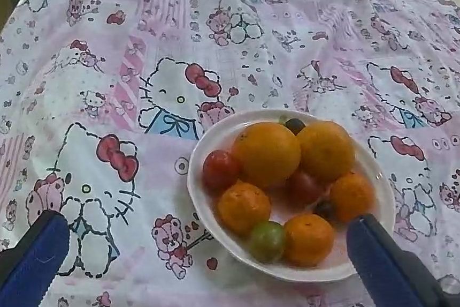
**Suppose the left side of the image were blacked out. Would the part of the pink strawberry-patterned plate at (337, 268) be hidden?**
No.

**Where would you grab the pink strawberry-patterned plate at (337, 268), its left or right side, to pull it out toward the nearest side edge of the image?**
Right.

